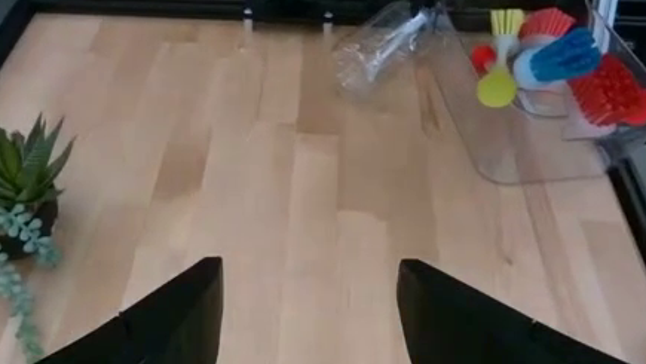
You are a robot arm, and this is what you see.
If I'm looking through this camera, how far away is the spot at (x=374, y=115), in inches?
Close to 22.5 inches.
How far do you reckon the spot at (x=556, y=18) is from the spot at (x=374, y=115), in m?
I get 0.243 metres.
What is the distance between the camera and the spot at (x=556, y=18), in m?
Depth: 0.601 metres.
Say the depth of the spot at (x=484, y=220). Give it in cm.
It's 49.2 centimetres away.
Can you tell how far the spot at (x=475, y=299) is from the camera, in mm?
The depth is 85 millimetres.
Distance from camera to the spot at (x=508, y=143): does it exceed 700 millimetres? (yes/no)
no
